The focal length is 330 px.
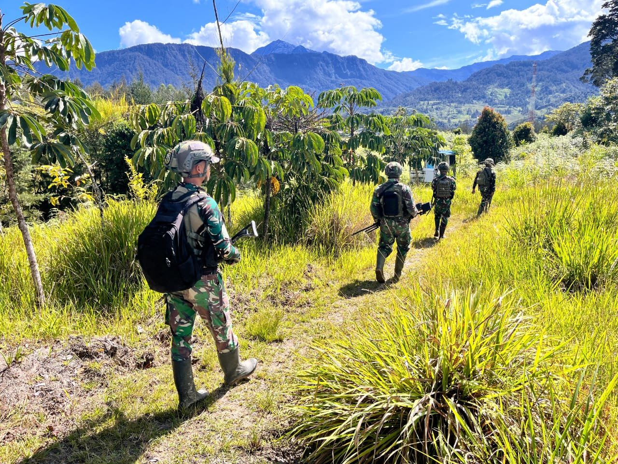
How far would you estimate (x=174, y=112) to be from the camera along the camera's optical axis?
482cm

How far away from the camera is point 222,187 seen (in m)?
4.50

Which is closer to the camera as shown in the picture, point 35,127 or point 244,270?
point 35,127

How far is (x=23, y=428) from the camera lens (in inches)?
92.4

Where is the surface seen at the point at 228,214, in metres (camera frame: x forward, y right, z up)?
(5.66, -1.37, 0.30)

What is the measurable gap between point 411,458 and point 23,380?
2.96 meters

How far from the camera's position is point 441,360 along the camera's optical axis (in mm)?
1992

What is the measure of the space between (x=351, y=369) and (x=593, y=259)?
2865 mm

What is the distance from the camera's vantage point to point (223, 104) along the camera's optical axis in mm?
4207

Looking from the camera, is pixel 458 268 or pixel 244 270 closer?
pixel 458 268

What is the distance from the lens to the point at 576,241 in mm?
3582

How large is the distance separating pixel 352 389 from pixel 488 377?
80cm

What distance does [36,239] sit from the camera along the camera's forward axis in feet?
15.5

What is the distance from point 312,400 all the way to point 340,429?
0.34m

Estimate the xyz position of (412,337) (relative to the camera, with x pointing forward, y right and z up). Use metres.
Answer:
(2.27, 0.71, -0.72)

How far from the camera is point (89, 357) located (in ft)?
10.0

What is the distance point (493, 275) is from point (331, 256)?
2.96 m

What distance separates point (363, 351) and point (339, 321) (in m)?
1.80

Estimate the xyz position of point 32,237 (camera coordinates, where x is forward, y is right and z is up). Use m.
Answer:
(4.91, -4.09, -0.08)

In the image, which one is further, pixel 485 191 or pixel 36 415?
pixel 485 191

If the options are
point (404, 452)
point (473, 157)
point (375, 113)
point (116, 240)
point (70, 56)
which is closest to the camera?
point (404, 452)

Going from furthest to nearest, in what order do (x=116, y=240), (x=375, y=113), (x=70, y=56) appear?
1. (x=375, y=113)
2. (x=116, y=240)
3. (x=70, y=56)

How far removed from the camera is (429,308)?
101 inches
